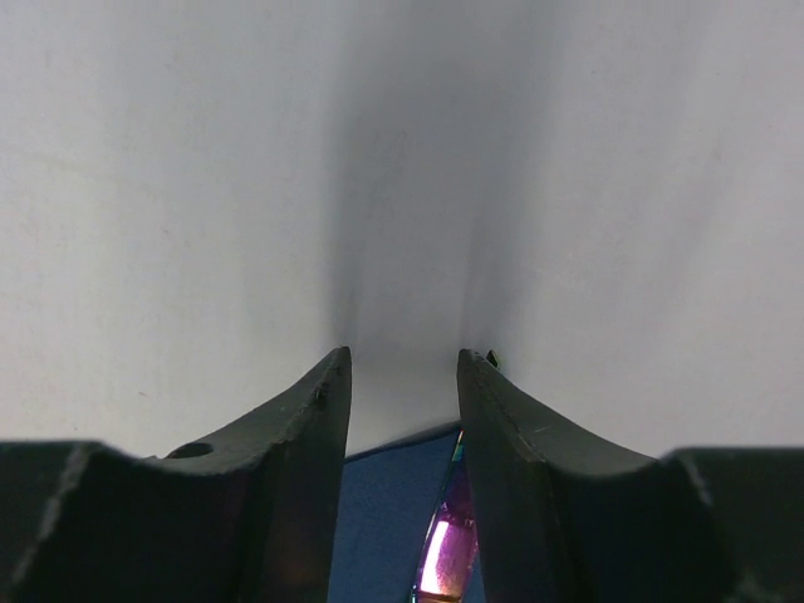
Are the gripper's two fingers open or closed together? The two fingers are open, with a gap between their tips.
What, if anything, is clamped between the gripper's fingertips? Nothing appears to be clamped
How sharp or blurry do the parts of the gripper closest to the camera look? Blurry and out of focus
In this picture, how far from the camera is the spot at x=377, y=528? ~7.0 inches
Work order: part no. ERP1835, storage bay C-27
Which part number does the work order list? ERP1835
